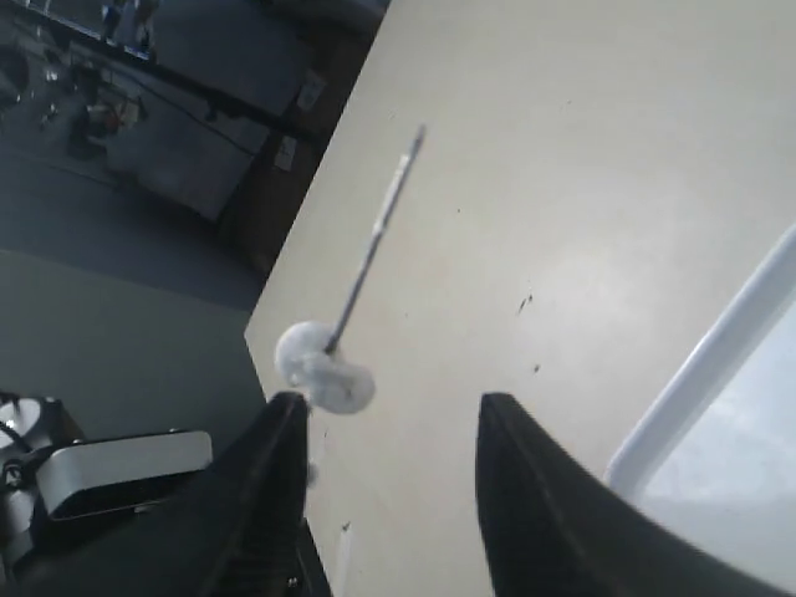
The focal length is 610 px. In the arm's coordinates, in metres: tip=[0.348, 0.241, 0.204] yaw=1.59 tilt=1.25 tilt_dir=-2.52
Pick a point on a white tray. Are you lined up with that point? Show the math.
White tray: at (705, 465)
Where the gripper would land if it went straight down: right of the picture
Gap right in the picture ≈ -0.071 m
Gap up in the picture ≈ 0.040 m
Picture right, in the arm's axes = (cos(yaw), sin(yaw)) = (cos(1.59), sin(1.59)) = (-0.019, 1.000)
Picture up, in the arm's axes = (-sin(yaw), cos(yaw)) = (-1.000, -0.019)
Move = gap right × picture right + gap up × picture up = -0.071 × (-0.019, 1.000) + 0.040 × (-1.000, -0.019) = (-0.039, -0.072) m
Goal = tip + move = (0.348, 0.241) + (-0.039, -0.072) = (0.309, 0.169) m
Length of the move = √((-0.039)² + (-0.072)²) = 0.082 m
Lined up (within 0.02 m)? 0.082 ≥ 0.02, so no
